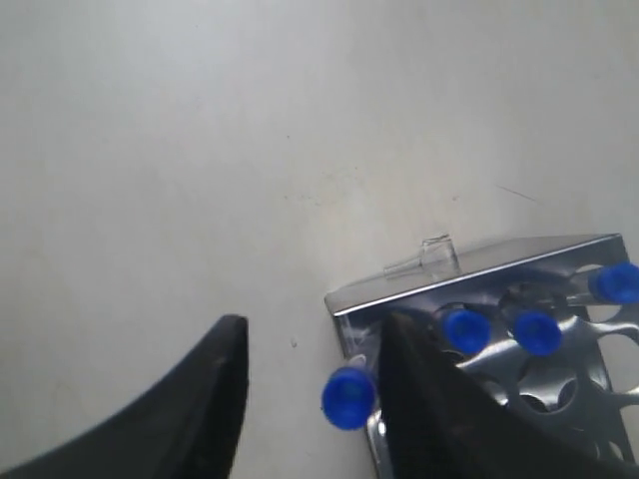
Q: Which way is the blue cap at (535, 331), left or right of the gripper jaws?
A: To grasp the blue cap at (535, 331), the jaws have to slide right.
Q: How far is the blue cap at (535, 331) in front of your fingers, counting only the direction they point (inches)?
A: The approach-axis offset between the TCP and the blue cap at (535, 331) is 1.0 inches.
